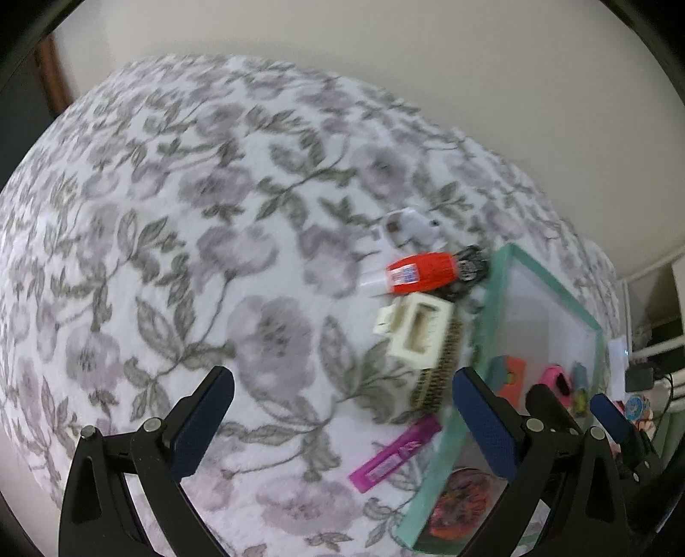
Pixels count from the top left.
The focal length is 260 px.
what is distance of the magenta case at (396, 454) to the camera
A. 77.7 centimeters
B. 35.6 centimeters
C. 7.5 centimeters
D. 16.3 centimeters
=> D
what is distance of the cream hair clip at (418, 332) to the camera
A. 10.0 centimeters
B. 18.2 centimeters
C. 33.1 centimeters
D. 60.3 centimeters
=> B
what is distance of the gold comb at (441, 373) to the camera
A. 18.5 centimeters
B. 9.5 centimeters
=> A
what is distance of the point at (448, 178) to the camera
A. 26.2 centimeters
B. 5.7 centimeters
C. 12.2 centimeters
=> A
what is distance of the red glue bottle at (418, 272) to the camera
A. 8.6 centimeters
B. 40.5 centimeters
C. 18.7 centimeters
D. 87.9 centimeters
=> C
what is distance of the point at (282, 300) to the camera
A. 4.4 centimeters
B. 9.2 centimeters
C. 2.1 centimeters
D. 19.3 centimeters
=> D
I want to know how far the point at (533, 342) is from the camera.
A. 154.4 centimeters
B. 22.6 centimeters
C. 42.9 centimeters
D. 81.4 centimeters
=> B
